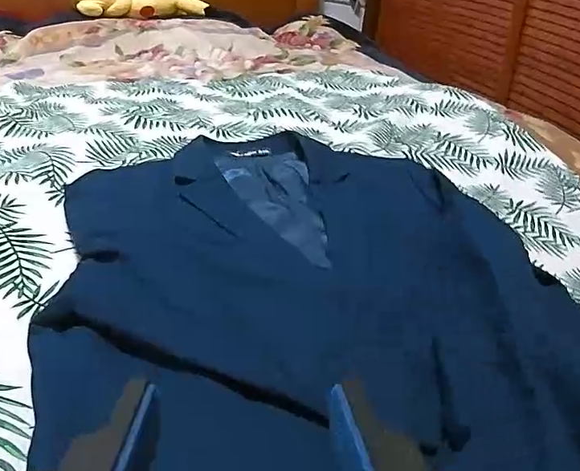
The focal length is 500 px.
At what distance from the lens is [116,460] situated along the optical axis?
0.08 metres

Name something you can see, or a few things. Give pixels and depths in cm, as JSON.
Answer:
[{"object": "navy blue suit jacket", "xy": [293, 311], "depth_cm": 36.5}]

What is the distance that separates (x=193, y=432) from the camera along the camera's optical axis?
25.1 cm

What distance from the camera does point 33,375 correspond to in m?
0.27

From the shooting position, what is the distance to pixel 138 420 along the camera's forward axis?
0.09 m

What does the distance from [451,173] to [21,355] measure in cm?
59.2

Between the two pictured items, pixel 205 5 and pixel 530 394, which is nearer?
pixel 530 394

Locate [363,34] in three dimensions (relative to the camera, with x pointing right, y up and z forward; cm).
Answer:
(28.1, 74.7, 171.8)

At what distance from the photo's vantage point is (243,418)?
26.6 cm

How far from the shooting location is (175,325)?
312 mm

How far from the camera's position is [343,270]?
436 mm

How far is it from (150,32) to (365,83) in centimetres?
73.3

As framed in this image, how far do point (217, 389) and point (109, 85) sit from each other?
0.84m

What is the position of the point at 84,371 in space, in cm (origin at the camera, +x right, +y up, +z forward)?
(-12.5, -8.3, 27.5)

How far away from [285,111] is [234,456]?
65.4 cm

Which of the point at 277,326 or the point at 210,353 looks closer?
the point at 210,353

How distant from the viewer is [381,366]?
0.32 metres

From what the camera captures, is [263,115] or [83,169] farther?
[263,115]
